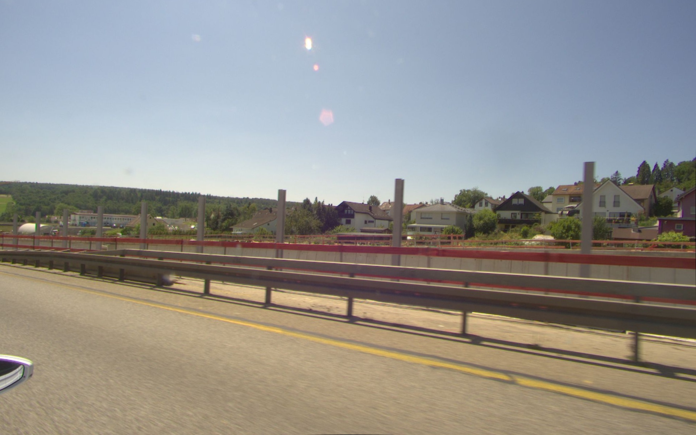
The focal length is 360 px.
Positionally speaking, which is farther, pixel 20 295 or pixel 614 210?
pixel 614 210

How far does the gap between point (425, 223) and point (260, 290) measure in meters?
73.6

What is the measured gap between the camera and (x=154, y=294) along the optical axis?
802cm

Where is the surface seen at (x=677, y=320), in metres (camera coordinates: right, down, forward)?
(21.26, 6.02, 23.01)

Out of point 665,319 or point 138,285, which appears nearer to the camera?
point 138,285

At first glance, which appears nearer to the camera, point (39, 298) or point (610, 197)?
point (39, 298)

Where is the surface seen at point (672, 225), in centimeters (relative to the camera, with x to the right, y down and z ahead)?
(4606, 20, 5051)

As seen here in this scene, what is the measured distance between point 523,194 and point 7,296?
273 feet

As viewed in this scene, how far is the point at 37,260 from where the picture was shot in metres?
14.1

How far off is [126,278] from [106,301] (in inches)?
145

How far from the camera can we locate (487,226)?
234ft

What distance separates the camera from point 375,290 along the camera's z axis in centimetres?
3487

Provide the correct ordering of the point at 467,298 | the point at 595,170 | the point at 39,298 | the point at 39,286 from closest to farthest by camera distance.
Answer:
the point at 39,298
the point at 595,170
the point at 39,286
the point at 467,298

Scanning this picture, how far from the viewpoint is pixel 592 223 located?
8.45 metres

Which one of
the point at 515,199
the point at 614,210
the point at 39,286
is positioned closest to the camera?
the point at 39,286

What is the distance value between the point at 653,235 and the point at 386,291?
33928 millimetres

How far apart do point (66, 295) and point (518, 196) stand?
79.7m

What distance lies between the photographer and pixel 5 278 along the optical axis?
34.2 ft

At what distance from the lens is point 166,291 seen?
8.45 m

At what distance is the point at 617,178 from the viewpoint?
230 ft

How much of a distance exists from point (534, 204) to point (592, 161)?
72.1 m

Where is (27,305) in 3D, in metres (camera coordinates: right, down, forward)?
(-6.20, 1.50, 6.86)

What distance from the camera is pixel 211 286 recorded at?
923 cm
